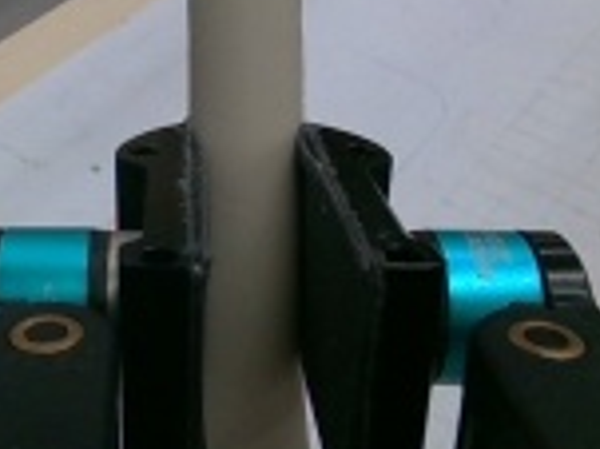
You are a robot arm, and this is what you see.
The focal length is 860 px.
**Question:** distance from camera to the spot at 323,236?
**Answer:** I'd say 9.2 centimeters.

**Question:** If I'm looking through this camera, how far away is the spot at 518,61?
**Answer:** 58.6 centimeters or so.

**Question:** What's the z-distance of the spot at 101,264 from the camera?
**Answer:** It's about 8.1 centimeters away.

**Question:** Is it the case that the spot at 554,81 is closer to the camera than the spot at 160,411? Yes or no?
**Answer:** No.

**Question:** Could you estimate how far the spot at 443,17 is from the camera?
**Answer:** About 61.7 centimeters.

